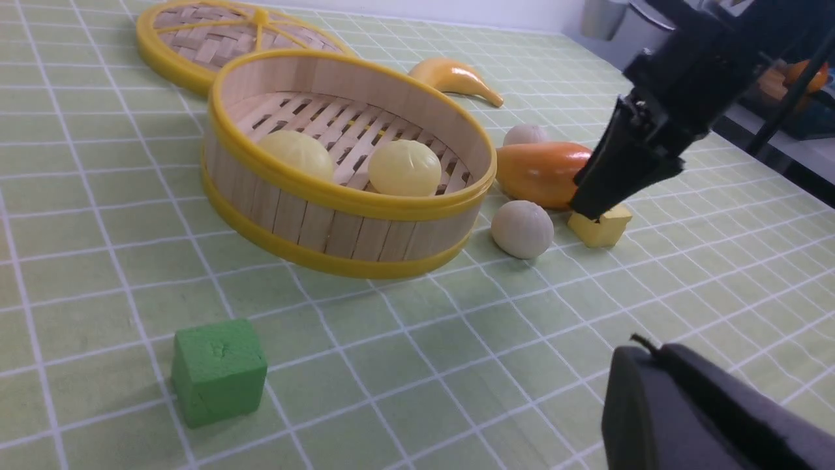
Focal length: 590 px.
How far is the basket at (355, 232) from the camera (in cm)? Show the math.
Physical size: about 19.7 cm
Edge pixels: (209, 119), (478, 213)
Size in pixels = sqrt((478 - 209)^2 + (213 - 119)^2) = 285 px
Depth = focal length * physical size / size in pixels = 590 * 19.7 / 285 = 40.8 cm
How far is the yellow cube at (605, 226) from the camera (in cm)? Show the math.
Physical size: about 4.7 cm
Edge pixels: (574, 232), (627, 223)
Size in pixels = sqrt((627 - 574)^2 + (232 - 223)^2) = 54 px
Depth = focal length * physical size / size in pixels = 590 * 4.7 / 54 = 51.4 cm
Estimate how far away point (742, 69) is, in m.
0.346
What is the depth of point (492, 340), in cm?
39.5
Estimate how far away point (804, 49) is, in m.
0.330
